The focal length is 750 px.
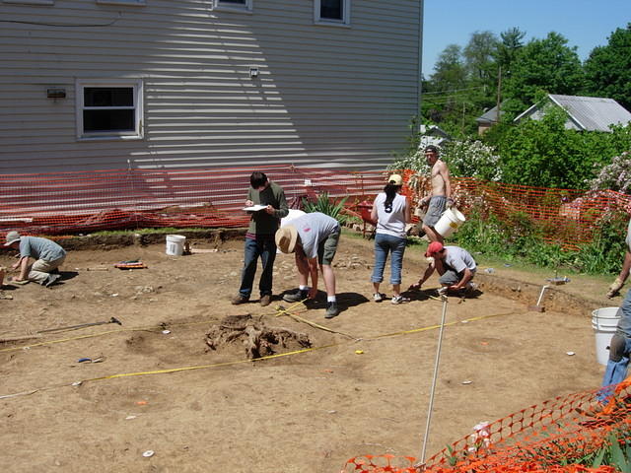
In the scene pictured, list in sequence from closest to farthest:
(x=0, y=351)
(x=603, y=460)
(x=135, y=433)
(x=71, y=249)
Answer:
(x=603, y=460)
(x=135, y=433)
(x=0, y=351)
(x=71, y=249)

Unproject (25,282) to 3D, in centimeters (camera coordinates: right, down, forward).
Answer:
(-442, 70, 1138)

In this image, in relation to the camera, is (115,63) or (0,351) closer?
(0,351)

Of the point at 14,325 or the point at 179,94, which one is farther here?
the point at 179,94

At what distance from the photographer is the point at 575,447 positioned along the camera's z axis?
527cm

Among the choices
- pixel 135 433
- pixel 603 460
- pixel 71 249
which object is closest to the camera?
pixel 603 460

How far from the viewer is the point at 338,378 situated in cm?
759

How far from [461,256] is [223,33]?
8.33 meters

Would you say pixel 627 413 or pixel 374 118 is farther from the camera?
pixel 374 118

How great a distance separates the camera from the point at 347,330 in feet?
30.6

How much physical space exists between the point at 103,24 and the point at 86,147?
2443 millimetres

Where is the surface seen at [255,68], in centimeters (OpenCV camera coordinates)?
(-134, -377, 1673)

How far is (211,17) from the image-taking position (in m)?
16.0

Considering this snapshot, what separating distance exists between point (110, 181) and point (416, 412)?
401 inches

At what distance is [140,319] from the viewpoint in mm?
9750

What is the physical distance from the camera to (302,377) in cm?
761

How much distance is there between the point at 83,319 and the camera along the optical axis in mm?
9672

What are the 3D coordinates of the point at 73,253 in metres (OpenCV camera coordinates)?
(-4.46, 0.32, 13.75)

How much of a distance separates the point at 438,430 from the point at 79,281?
24.1 ft

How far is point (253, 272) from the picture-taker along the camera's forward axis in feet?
34.2

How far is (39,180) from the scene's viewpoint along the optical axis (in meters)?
14.4

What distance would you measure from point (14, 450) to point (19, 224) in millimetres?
9046

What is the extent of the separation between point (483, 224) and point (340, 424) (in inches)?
323
